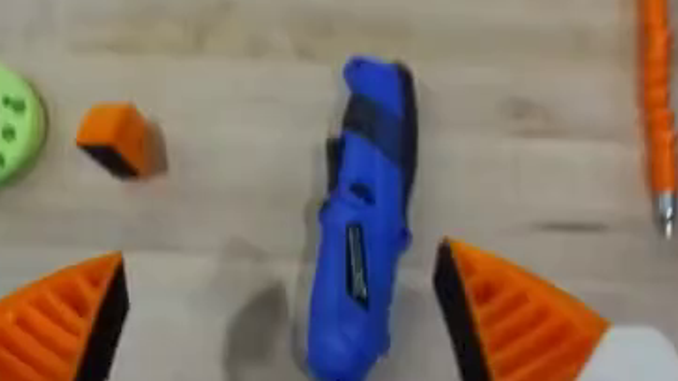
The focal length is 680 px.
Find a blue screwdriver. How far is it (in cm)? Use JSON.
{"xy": [374, 148], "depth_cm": 40.5}
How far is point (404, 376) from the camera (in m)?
0.419
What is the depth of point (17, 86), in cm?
44.3
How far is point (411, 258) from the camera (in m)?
0.430
